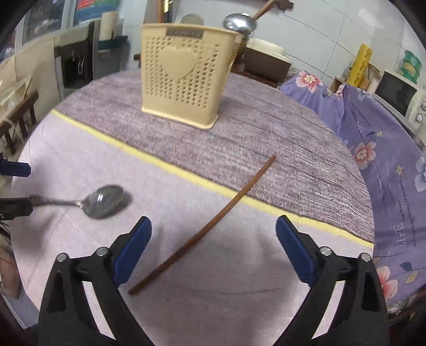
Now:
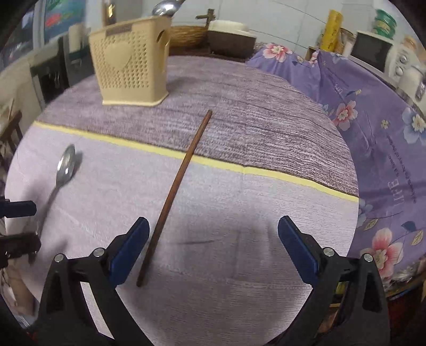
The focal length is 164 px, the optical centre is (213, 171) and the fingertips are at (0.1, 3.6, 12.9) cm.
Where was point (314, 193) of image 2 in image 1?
[345, 242]
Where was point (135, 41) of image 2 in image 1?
[204, 52]
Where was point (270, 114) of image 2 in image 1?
[313, 158]
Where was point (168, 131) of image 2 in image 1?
[228, 166]
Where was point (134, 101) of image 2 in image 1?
[184, 118]
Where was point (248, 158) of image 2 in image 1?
[302, 207]
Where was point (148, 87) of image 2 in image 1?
[205, 108]
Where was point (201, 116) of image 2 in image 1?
[257, 154]
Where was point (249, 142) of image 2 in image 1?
[301, 190]
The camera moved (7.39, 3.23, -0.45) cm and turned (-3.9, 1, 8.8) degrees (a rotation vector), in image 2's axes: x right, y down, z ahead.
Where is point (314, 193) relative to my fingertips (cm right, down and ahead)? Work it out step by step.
Same point in image 1: (345, 242)
Lens distortion: too large to triangulate
Estimated depth ≈ 16.8 cm
Right of the camera ≈ 12.0 cm
Down from the camera ≈ 2.6 cm
Offset = (right, down, depth) - fingertips = (12.0, 2.6, 16.8) - (0.1, 3.6, 12.9) = (11.9, -1.0, 3.9) cm
Between the fingers? no
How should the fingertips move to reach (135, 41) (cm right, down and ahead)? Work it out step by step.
Same point in image 1: (204, 52)
Lens distortion: too large to triangulate
Estimated depth ≈ 15.9 cm
Right of the camera ≈ -11.2 cm
Down from the camera ≈ -18.8 cm
Offset = (right, down, depth) - fingertips = (-11.2, -18.8, 15.9) - (0.1, 3.6, 12.9) = (-11.3, -22.4, 3.0) cm
Between the fingers? no
